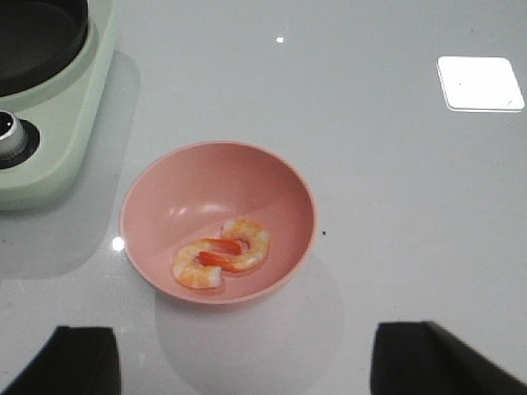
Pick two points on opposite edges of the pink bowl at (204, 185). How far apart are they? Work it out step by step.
Actual size: about 13.4 cm
Edge pixels: (120, 223), (315, 223)
Apparent size = 315 - 120 = 195 px
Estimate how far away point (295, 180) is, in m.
0.374
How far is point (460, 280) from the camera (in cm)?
39.2
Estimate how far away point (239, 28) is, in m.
0.563
